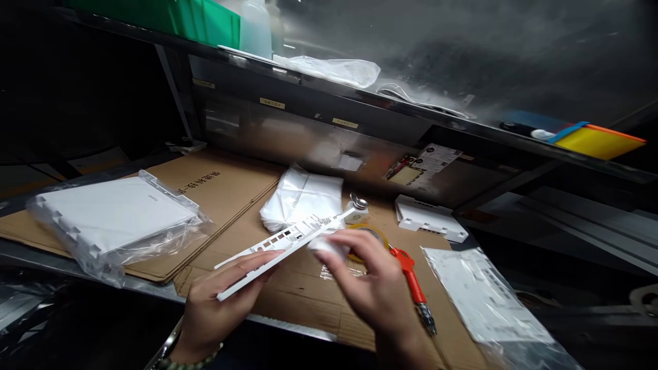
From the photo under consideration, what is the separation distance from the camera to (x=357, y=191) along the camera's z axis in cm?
63.8

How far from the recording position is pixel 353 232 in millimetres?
196

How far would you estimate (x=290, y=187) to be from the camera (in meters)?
0.499

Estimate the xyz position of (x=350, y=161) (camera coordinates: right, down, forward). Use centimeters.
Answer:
(8.1, -11.4, 54.5)

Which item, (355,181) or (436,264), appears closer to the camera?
(436,264)

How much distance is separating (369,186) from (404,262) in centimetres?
34.0

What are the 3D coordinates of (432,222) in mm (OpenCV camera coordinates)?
(355, 161, 536)

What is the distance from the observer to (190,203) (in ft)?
1.190

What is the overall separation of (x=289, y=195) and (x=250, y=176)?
181 mm

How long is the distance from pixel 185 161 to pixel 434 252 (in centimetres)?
87.8

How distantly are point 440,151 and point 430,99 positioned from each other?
0.596 feet

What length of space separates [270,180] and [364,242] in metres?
0.446

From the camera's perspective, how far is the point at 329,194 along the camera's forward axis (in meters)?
0.530

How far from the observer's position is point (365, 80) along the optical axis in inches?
12.96

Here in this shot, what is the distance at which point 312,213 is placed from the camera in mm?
415

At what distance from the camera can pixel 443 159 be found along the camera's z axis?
48.7 centimetres

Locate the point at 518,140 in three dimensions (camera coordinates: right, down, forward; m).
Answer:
(0.421, -0.133, 0.352)

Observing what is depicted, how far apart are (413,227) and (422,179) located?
0.731ft

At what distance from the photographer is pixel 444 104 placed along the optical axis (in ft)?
1.302
